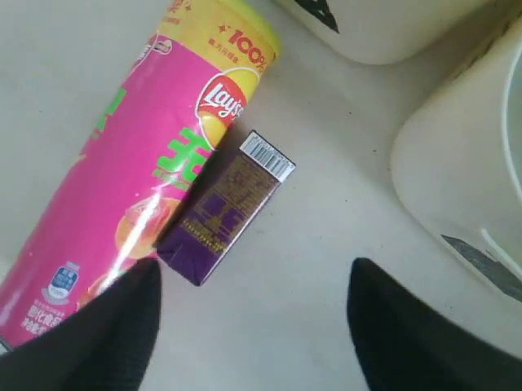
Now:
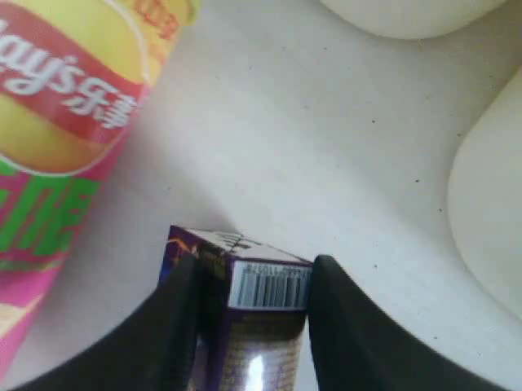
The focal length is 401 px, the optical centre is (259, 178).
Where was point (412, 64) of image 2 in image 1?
[373, 81]
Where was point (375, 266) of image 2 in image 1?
[346, 200]
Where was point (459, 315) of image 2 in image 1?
[395, 232]
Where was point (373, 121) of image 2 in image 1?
[348, 114]
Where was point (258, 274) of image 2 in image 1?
moved
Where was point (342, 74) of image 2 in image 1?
[331, 86]
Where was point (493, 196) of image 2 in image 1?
[415, 160]
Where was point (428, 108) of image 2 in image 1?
[382, 108]
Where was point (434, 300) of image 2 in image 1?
[380, 223]
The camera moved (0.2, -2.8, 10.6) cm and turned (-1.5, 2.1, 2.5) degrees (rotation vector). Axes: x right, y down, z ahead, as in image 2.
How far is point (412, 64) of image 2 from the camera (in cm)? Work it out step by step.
Same point in image 1: (373, 81)
Lens distortion: small
With the camera's turn undone = (373, 81) rotated by (1.5, -2.1, -2.5) degrees = (353, 66)
Shift in x = 353 - 412 = -59 px
Pixels from centre = 353 - 259 = 94 px
Depth = (focal length * move right - pixels from centre * move ahead) / shift = (401 * 0.2 - 94 * 10.6) / (-59) = (80.2 - 996.4) / (-59) = -916.2 / (-59) = 15.5 cm
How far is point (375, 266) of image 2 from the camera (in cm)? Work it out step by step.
Same point in image 1: (346, 200)
Lens distortion: small
With the camera's turn undone = (346, 200) rotated by (1.5, -2.1, -2.5) degrees = (331, 186)
Shift in y = 186 - 266 = -80 px
Pixels from centre = 186 - 178 = 8 px
Depth = (focal length * move down - pixels from centre * move ahead) / shift = (401 * (-2.8) - 8 * 10.6) / (-80) = (-1122.8 - 84.8) / (-80) = -1207.6 / (-80) = 15.1 cm
